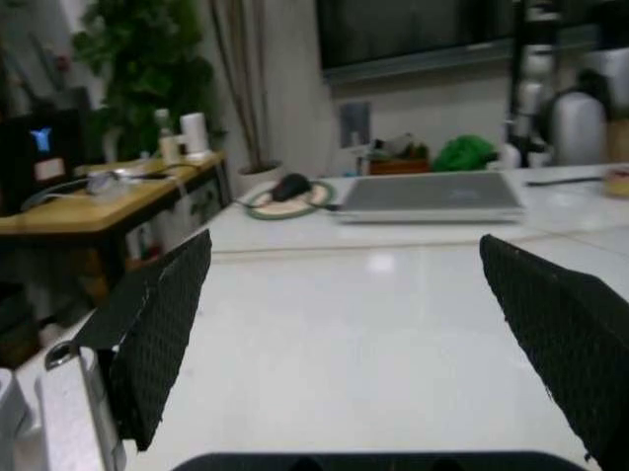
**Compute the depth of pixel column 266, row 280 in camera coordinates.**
approximately 47.7 centimeters

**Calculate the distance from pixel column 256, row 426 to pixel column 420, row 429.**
approximately 13.9 centimeters

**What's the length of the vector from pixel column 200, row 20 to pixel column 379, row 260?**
approximately 250.3 centimeters

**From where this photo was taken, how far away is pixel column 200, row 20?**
approximately 242.1 centimeters

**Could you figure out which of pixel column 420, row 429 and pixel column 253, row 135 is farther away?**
pixel column 253, row 135

